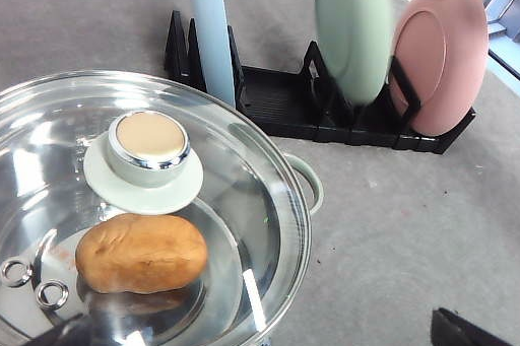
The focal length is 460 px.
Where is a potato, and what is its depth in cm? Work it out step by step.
Location: (131, 253)
Endpoints: (76, 252), (206, 255)
Size in pixels = √((206 − 76)² + (255 − 252)²) = 130 px
Physical size ≈ 9.2 cm
Distance = focal length × physical size ÷ size in pixels = 460 × 9.2 ÷ 130 = 32.6 cm
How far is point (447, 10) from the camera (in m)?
0.552
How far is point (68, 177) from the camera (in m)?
0.378
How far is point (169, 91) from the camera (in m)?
0.382
